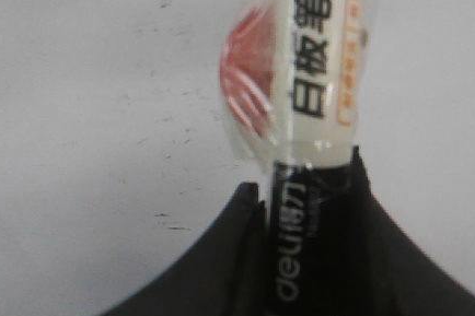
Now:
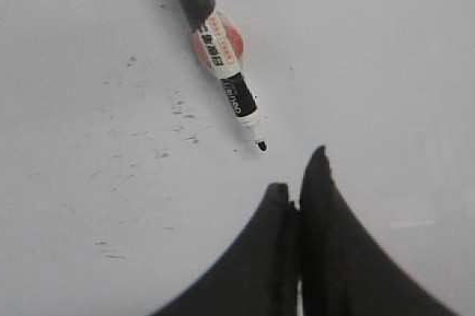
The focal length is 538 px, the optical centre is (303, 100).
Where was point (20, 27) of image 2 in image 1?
out of view
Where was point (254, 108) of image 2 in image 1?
hidden
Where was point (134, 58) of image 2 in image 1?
out of view
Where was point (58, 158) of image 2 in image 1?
[96, 124]
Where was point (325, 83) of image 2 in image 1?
[437, 13]
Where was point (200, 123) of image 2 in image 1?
hidden
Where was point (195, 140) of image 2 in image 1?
hidden
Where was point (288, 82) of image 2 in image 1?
[383, 15]
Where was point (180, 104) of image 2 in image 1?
hidden
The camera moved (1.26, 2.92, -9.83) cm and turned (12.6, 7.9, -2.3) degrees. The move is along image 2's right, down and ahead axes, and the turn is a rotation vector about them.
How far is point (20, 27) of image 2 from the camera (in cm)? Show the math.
Same point in image 1: out of view, so can't triangulate
Depth ≈ 32.3 cm
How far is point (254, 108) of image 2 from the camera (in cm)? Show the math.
Same point in image 1: hidden, so can't triangulate
Depth ≈ 33.5 cm
